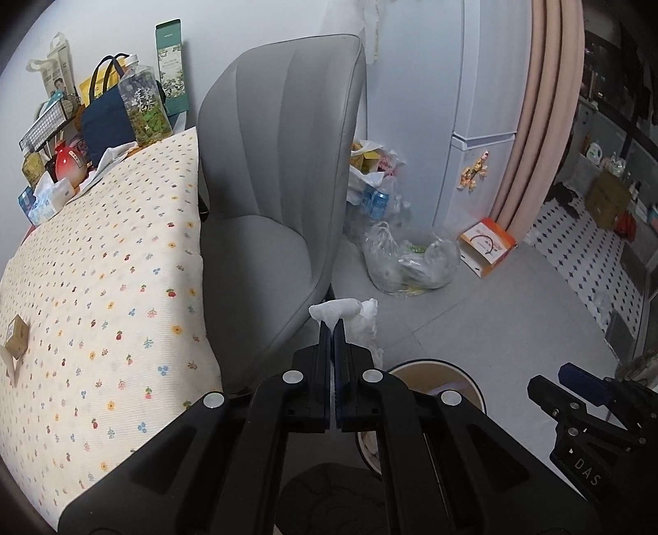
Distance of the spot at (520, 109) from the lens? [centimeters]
approx. 67.4 cm
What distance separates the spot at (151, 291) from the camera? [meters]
approx. 0.160 m
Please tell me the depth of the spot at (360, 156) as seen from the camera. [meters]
approx. 0.994 m
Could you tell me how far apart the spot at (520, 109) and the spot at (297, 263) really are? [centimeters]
approx. 108.9 cm
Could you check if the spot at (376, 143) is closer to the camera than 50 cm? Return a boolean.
false
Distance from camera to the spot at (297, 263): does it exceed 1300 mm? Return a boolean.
false
